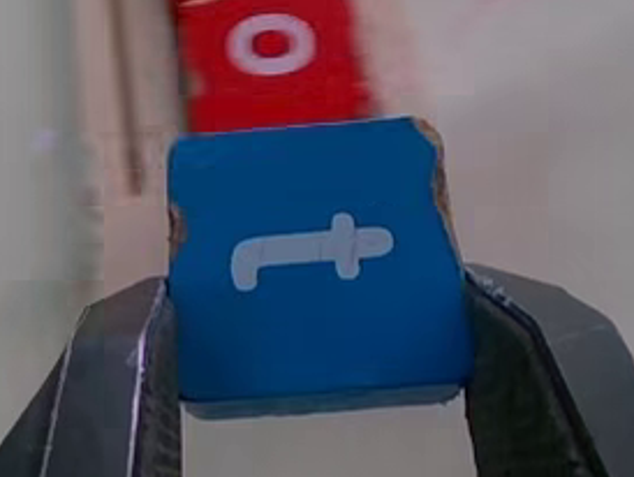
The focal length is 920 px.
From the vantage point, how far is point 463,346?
94 millimetres

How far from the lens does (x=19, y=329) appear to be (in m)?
0.155

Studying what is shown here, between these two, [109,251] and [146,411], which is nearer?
[146,411]

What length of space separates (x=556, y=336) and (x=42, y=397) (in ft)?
0.138

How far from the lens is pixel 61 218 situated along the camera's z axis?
0.549 feet

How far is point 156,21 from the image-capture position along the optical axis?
7.34 inches

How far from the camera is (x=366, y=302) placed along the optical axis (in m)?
0.097

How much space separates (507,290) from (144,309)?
1.42 inches

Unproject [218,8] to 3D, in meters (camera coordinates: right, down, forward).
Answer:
(-0.019, -0.044, 0.173)

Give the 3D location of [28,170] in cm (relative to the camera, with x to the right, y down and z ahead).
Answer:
(-5.5, -1.3, 17.2)

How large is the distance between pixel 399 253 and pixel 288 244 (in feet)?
0.040

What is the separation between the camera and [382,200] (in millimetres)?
103

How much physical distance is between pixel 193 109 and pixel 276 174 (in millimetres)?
61

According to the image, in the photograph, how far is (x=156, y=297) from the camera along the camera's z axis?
9.2 cm

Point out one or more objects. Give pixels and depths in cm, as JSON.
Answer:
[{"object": "blue block", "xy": [320, 269], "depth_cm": 9.9}]

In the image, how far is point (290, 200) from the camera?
4.07 inches
